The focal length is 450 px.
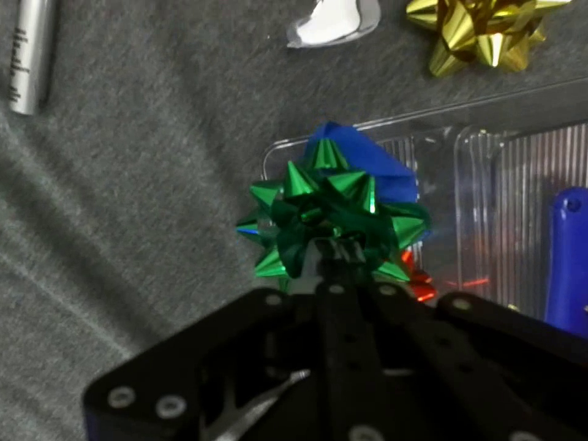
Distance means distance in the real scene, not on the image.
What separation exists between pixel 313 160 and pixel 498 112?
0.400 feet

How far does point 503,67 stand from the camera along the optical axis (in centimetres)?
22.4

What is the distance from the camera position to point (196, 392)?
0.087m

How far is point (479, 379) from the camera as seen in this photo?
8.8 cm

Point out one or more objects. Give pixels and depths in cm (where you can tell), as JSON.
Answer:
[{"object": "red ribbon", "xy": [419, 283]}, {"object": "green ribbon", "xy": [299, 182], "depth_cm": 17.2}]

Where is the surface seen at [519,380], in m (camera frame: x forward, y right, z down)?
(0.111, 0.053, 0.038)

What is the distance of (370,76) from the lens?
0.747 feet

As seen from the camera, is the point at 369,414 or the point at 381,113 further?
the point at 381,113

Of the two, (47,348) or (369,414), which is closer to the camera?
(369,414)

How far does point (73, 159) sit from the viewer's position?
0.685ft

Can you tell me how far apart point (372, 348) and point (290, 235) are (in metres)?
0.083

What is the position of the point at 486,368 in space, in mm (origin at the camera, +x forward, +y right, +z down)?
(92, 38, 29)

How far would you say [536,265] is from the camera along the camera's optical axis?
22.6cm

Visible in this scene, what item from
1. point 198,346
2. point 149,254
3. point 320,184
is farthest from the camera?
point 149,254

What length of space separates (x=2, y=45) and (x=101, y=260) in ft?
0.358

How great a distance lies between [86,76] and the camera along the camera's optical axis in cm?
19.9

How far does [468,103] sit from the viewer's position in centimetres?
24.2

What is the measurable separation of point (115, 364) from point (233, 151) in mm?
139
